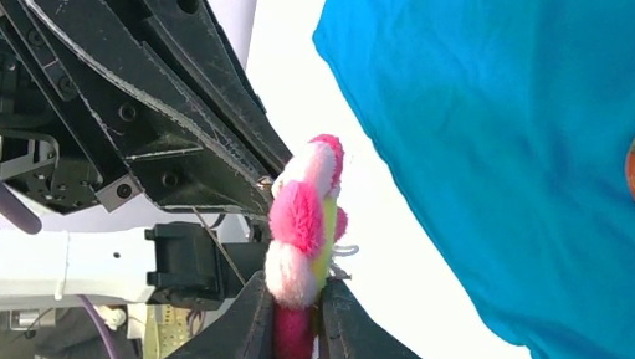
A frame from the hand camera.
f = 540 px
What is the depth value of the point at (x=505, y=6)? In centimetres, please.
29.4
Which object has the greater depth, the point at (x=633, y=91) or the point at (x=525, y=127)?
point at (x=525, y=127)
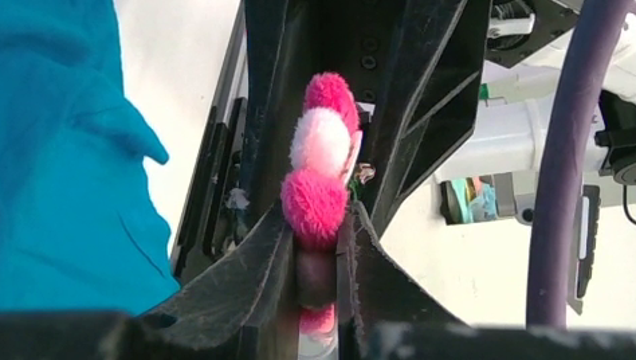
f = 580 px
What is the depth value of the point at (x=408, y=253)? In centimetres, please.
280.7
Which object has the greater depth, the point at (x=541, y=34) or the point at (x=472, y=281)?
point at (x=472, y=281)
